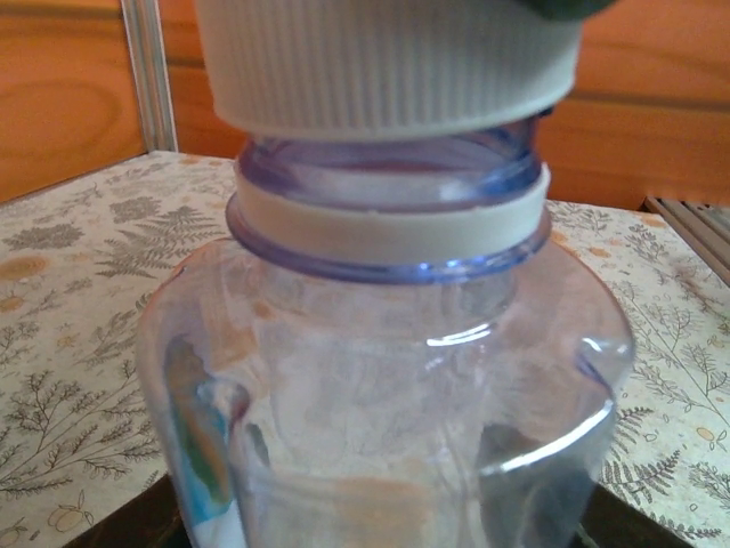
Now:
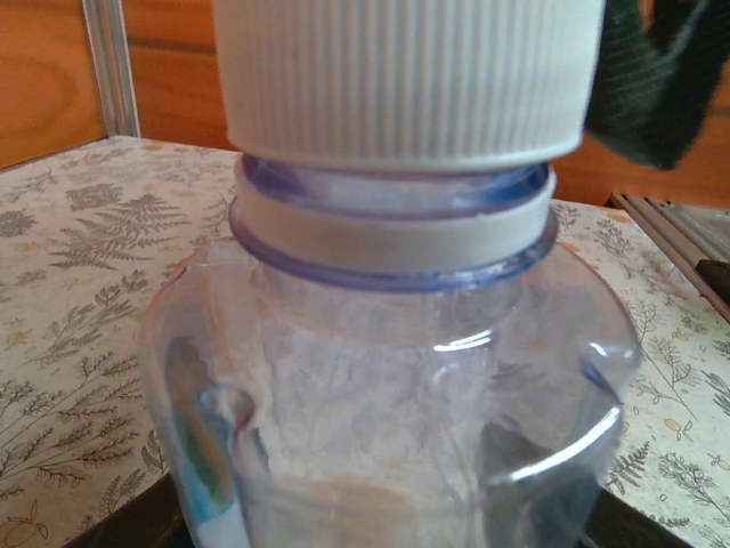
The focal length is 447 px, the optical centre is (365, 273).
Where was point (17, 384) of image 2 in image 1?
[66, 384]
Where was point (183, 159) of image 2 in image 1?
[217, 172]
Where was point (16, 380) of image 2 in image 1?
[65, 380]
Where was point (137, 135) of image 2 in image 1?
[175, 150]
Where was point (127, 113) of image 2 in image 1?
[165, 129]
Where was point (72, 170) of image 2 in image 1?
[115, 185]
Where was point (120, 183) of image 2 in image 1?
[159, 196]
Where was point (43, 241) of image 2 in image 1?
[90, 252]
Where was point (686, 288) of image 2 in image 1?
[723, 293]
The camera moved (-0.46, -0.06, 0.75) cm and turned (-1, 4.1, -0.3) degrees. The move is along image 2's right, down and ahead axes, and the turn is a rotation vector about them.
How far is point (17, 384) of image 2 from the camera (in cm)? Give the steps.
In image 1: (66, 384)
Lens distortion: small
Without the rotation = (66, 384) rotated by (1, -4.1, 0.3) degrees = (18, 380)
Shift in y = 380 − 384 = -4 px, too small to triangulate
Estimated depth ≈ 22.7 cm
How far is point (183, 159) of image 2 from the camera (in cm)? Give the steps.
In image 1: (217, 172)
Lens distortion: small
Without the rotation = (217, 172) rotated by (1, -4.1, 0.3) degrees = (180, 160)
Shift in x = 180 − 183 = -3 px, too small to triangulate
Estimated depth ≈ 56.8 cm
